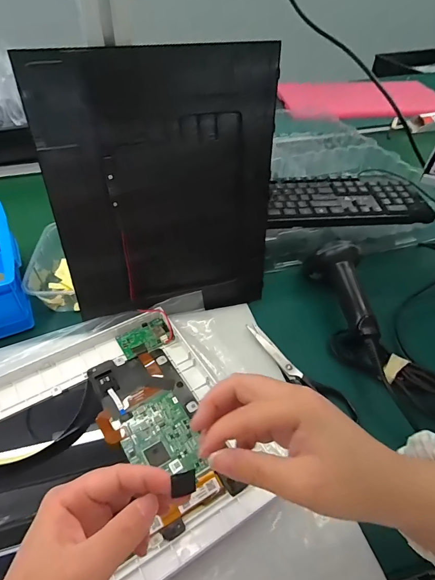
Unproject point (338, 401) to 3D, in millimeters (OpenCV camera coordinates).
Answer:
(135, 126, 394)

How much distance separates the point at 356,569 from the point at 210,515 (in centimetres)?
12.2

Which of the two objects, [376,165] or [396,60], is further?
[396,60]

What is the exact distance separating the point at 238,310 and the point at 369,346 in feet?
0.537

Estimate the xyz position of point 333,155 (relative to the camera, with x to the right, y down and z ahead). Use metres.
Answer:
(0.236, -0.274, 0.754)

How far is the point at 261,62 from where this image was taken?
357mm

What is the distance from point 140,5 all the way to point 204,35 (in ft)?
0.422

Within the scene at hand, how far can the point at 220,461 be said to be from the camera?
0.618 ft

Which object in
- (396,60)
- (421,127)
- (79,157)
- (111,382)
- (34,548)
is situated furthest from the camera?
(396,60)

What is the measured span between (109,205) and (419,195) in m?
0.485

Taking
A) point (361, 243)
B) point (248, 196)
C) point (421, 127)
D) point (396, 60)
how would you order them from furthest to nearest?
point (396, 60), point (421, 127), point (361, 243), point (248, 196)

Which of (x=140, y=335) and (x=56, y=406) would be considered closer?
(x=56, y=406)

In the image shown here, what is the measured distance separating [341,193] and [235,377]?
43.7 cm

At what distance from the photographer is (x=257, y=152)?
1.317ft

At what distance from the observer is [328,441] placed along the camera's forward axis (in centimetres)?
17.9

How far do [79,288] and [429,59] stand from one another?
7.033 ft

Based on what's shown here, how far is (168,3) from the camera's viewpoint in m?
0.679

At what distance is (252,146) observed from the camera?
1.296ft

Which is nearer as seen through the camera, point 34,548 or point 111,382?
point 34,548

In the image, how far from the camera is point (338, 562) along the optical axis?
278 millimetres

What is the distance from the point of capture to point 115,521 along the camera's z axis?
0.164 metres

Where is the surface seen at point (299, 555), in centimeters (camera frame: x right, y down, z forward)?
(6.7, 21.8, 27.8)

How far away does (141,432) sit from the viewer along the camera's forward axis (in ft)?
1.104
